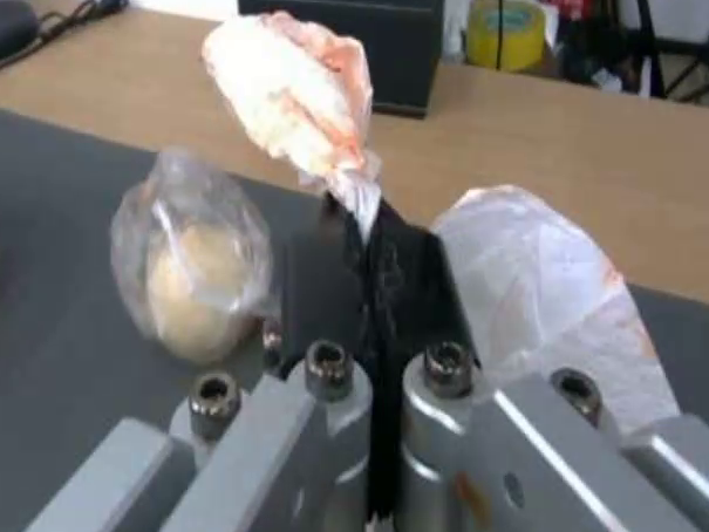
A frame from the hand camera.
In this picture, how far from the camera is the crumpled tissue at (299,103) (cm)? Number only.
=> 13.0
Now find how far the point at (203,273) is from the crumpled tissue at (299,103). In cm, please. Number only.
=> 24.4
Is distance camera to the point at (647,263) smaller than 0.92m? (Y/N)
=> Y.
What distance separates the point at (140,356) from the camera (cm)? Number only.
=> 38.6
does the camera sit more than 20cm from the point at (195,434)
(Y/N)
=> N.
